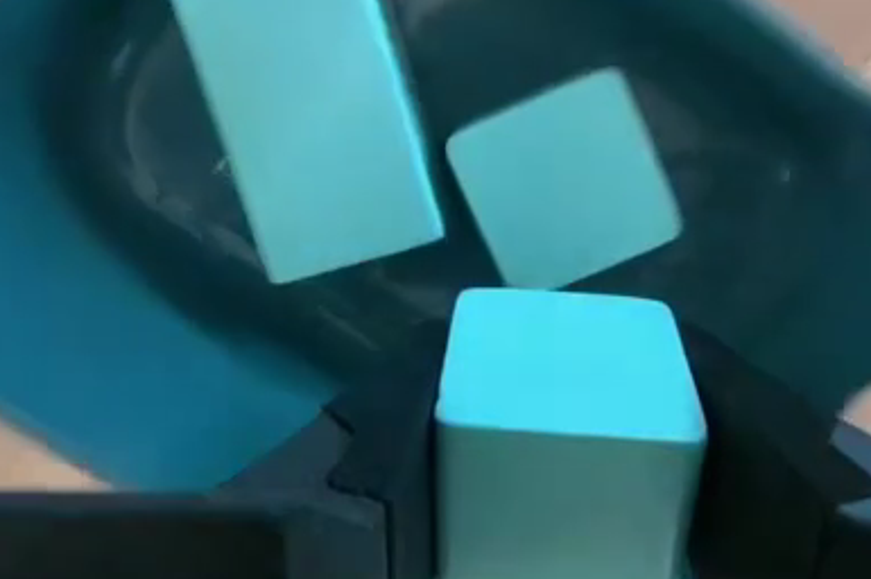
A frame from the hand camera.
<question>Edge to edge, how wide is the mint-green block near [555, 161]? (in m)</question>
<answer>0.03 meters</answer>
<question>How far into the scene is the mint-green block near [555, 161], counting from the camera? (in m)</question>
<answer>0.11 meters</answer>
